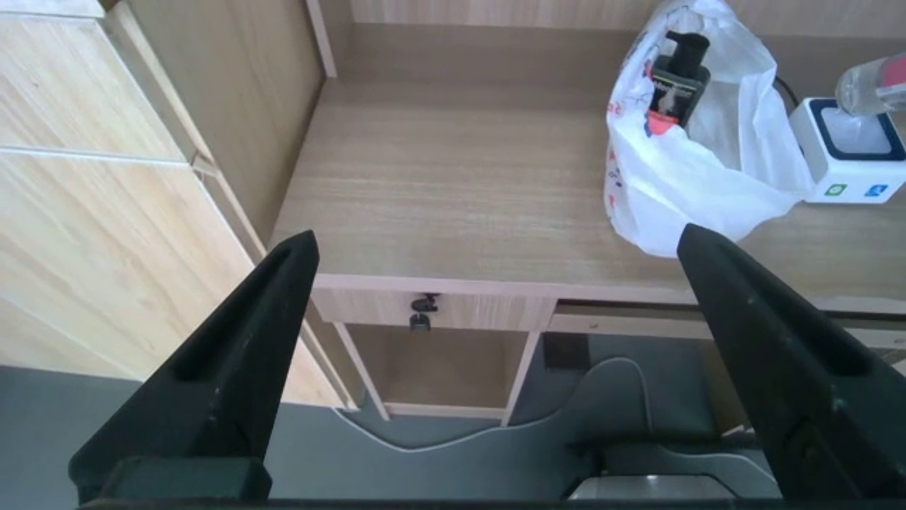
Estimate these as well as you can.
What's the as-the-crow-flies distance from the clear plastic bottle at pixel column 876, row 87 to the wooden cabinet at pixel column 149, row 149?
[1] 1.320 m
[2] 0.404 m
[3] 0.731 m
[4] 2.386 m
3
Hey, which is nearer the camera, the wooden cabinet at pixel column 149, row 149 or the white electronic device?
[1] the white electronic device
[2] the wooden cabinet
2
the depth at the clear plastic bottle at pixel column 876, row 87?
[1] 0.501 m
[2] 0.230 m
1
